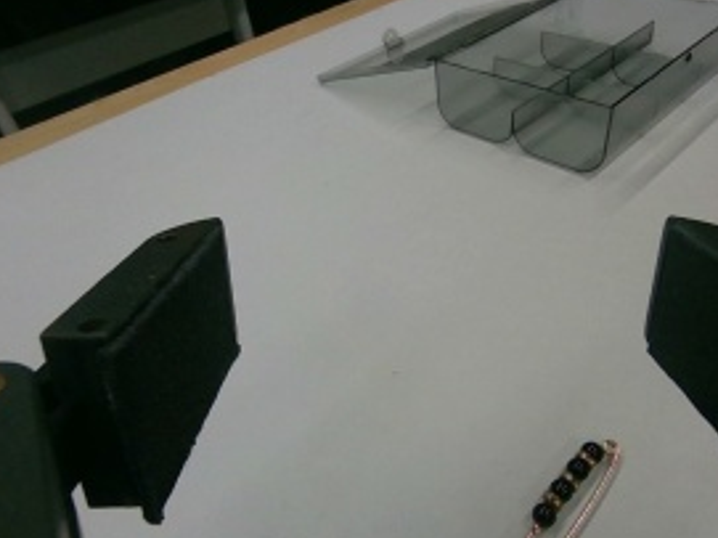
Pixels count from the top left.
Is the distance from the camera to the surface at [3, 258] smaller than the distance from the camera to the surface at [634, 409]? no
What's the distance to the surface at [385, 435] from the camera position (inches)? roughly 8.5 inches
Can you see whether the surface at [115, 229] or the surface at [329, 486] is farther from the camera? the surface at [115, 229]
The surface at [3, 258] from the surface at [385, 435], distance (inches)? roughly 10.2 inches
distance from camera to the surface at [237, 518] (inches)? roughly 7.8 inches
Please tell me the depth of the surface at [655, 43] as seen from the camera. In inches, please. roughly 16.6 inches
